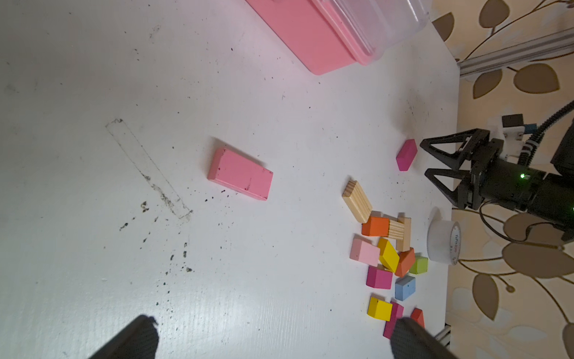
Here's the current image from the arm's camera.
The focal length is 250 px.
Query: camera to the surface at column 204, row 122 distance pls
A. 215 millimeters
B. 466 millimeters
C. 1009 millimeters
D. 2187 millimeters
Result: A.
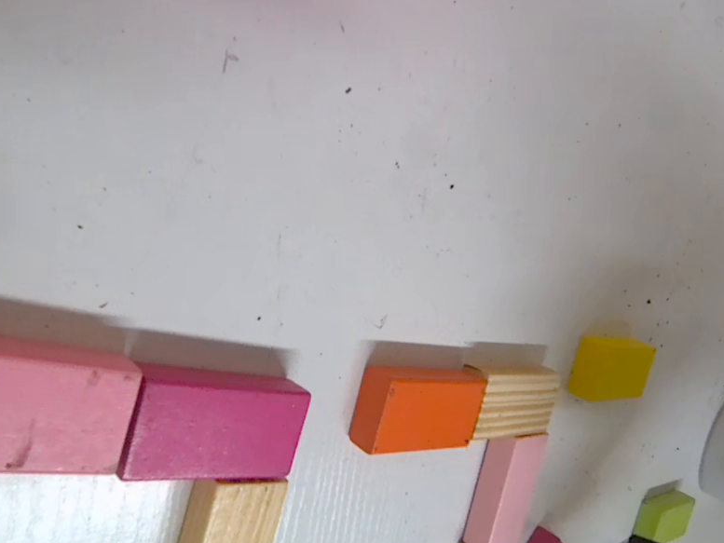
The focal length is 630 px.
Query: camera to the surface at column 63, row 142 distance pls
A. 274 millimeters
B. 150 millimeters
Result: B.
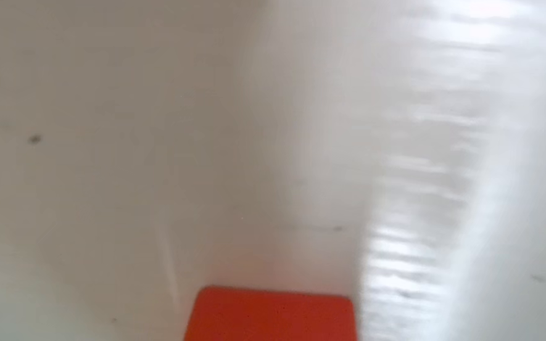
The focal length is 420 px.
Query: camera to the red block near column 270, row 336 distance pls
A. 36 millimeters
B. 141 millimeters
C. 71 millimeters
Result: C.
